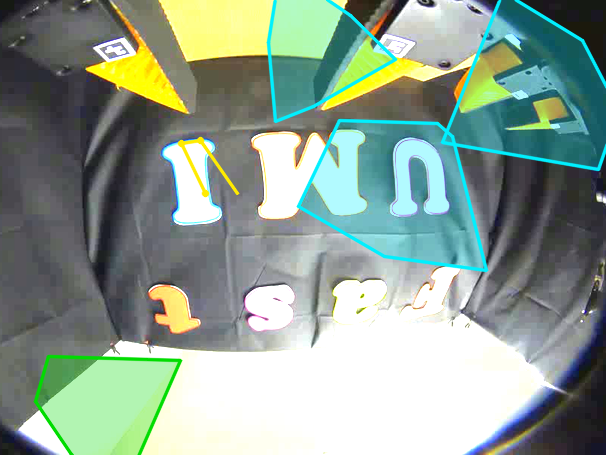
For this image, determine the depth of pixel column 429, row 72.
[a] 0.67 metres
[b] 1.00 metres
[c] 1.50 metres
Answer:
[a]
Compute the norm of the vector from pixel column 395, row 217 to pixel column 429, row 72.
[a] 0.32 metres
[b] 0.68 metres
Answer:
[b]
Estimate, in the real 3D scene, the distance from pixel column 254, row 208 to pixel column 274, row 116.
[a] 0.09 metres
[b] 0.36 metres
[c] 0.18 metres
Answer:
[b]
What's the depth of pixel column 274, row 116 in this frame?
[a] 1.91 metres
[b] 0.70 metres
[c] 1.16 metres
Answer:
[b]
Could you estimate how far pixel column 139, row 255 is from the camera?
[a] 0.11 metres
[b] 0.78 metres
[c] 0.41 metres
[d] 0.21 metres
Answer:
[b]
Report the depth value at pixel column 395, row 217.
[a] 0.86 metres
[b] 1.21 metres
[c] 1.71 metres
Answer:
[a]
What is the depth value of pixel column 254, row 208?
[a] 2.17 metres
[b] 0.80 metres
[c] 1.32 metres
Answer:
[b]
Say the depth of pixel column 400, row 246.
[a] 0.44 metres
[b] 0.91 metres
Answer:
[b]
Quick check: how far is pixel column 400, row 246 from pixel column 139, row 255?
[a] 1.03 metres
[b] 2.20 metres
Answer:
[a]
